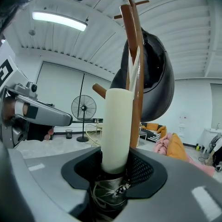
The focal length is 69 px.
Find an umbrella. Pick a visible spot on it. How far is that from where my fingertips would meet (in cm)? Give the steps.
Where the fingertips would meet: pixel (111, 146), depth ≈ 10.7 cm
Umbrella: pixel (116, 129), depth ≈ 8.1 cm
Ahead = object depth - fingertip depth = 8.1 - 10.7 = -2.6 cm
Right of the fingertips ≈ 0.8 cm
Down from the fingertips ≈ -3.4 cm
Distance = sqrt(ahead^2 + right^2 + down^2) = sqrt((-2.6)^2 + 0.8^2 + (-3.4)^2) = 4.4 cm
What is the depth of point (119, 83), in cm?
17.1
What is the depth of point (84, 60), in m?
2.184
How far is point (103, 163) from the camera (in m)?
0.084
